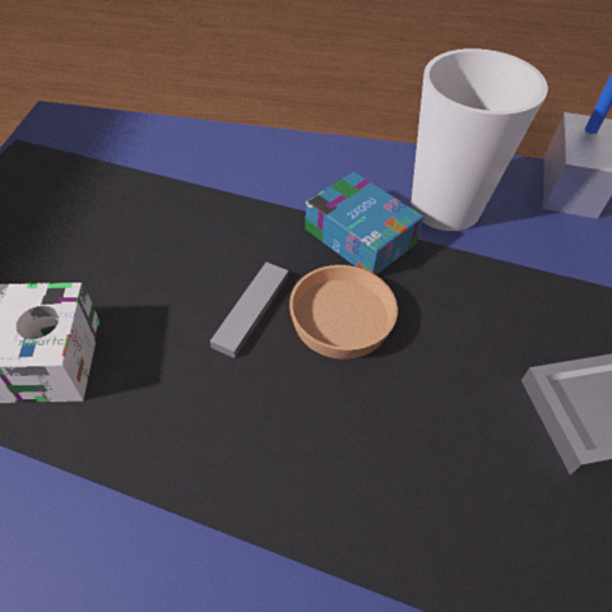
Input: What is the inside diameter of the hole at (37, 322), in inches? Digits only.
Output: 1
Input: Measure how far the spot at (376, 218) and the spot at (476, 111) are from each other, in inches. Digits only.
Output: 4
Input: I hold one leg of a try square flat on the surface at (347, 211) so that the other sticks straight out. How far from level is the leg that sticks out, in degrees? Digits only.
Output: 90
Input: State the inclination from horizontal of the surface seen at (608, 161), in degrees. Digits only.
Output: 0
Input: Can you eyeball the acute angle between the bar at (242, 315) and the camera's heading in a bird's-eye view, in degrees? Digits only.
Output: 23
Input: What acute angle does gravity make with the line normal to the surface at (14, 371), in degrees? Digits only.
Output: 88
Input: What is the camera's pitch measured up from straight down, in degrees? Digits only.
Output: 38
